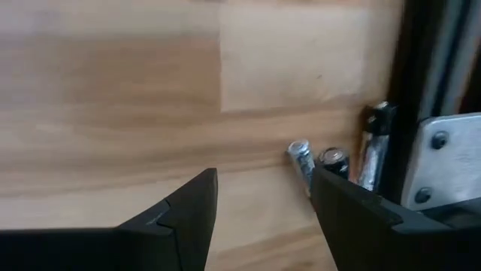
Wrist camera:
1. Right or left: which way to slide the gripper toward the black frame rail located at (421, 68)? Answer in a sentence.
The black frame rail located at (421, 68) is positioned to the gripper's right.
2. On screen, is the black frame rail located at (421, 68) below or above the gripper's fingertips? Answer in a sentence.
The black frame rail located at (421, 68) appears above the gripper's fingertips in the frame.
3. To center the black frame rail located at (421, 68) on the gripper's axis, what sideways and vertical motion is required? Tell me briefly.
Shift 7.3cm to the right and 4.5cm up.
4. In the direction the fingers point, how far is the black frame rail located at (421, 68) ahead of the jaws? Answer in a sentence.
The remaining forward travel before the fingers are even with the black frame rail located at (421, 68) is 2.4cm.
